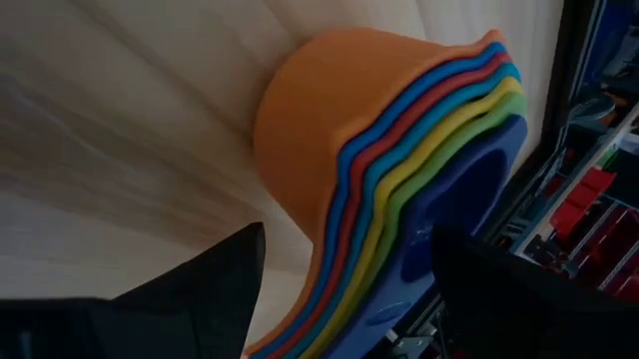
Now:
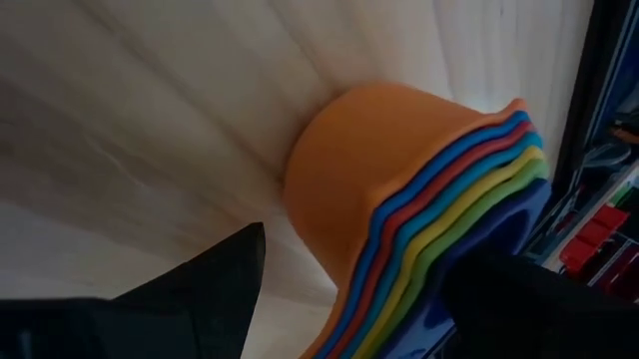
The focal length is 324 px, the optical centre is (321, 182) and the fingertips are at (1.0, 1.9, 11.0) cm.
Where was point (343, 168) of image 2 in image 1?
[310, 115]
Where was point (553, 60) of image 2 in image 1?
[534, 9]
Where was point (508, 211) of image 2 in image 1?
[482, 150]
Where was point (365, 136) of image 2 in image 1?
[331, 80]
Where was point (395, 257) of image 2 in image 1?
[367, 201]
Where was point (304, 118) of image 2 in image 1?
[268, 72]
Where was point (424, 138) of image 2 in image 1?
[391, 74]
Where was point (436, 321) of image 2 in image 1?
[415, 274]
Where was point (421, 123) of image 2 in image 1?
[389, 59]
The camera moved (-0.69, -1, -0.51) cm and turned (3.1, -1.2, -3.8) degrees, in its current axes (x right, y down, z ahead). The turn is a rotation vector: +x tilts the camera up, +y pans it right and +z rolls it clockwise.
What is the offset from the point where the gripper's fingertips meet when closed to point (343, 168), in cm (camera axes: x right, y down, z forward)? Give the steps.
Same point in image 1: (310, 115)
Lens distortion: small
Without the rotation = (310, 115) rotated by (-3.1, 1.2, 3.8) degrees = (321, 133)
Shift in y = 133 − 168 = -35 px
Pixels from centre = 133 − 182 = -49 px
Depth = (focal length × move down − pixels from centre × move ahead) ÷ shift = (324 × (-1) − (-49) × (-0.51)) ÷ (-35) = (-324 − 24.99) ÷ (-35) = -348.99 ÷ (-35) = 10.0 cm
Right of the camera = (x − centre x) × depth ÷ focal length = (343 − 321) × 10.0 ÷ 324 = 0.7 cm
Down from the camera = (y − centre y) × depth ÷ focal length = (168 − 182) × 10.0 ÷ 324 = -0.4 cm
From the fingertips = (right, down, depth) − fingertips = (0.7, -0.4, 10.0) − (1.0, 1.9, 11.0) = (-0.3, -2.3, -1.0) cm
Would closing now pinch that exact spot? no
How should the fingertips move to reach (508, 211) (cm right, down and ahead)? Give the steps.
Same point in image 1: (482, 150)
Lens distortion: small
Without the rotation = (482, 150) rotated by (-3.1, 1.2, 3.8) degrees = (491, 178)
Shift in y = 178 − 211 = -33 px
Pixels from centre = 178 − 182 = -4 px
Depth = (focal length × move down − pixels from centre × move ahead) ÷ shift = (324 × (-1) − (-4) × (-0.51)) ÷ (-33) = (-324 − 2.04) ÷ (-33) = -326.04 ÷ (-33) = 9.9 cm
Right of the camera = (x − centre x) × depth ÷ focal length = (508 − 321) × 9.9 ÷ 324 = 5.7 cm
Down from the camera = (y − centre y) × depth ÷ focal length = (211 − 182) × 9.9 ÷ 324 = 0.9 cm
From the fingertips = (right, down, depth) − fingertips = (5.7, 0.9, 9.9) − (1.0, 1.9, 11.0) = (4.7, -1.0, -1.1) cm
Would closing now pinch that exact spot? maybe
